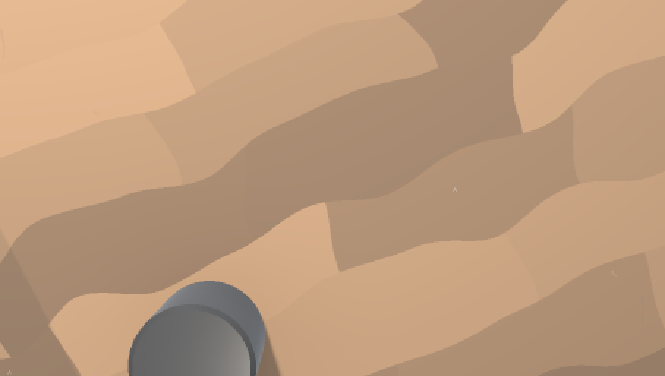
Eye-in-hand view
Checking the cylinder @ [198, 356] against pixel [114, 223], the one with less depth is the cylinder @ [198, 356].
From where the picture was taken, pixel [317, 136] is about 11.5 inches away.
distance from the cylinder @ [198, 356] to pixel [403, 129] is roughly 3.7 inches
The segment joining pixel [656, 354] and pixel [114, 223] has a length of 6.8 inches.
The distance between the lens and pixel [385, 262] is 11.6 inches.
